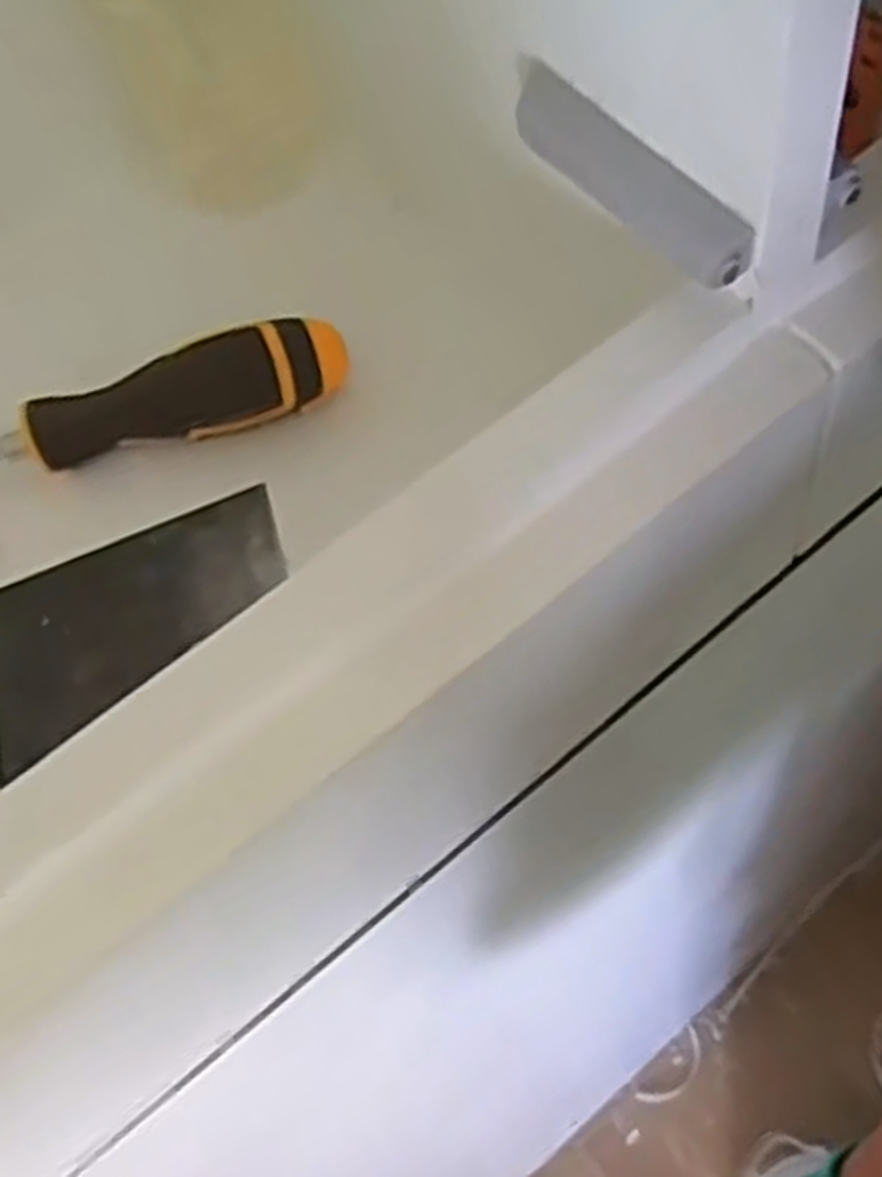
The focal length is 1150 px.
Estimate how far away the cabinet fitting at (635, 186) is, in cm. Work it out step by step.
Edges: (519, 89), (748, 269)
Physical span ≈ 7.1 cm
Apparent span = √((748 − 519)² + (269 − 89)²) = 291 px
Depth = focal length × physical span / apparent span = 1150 × 7.1 / 291 = 28.1 cm
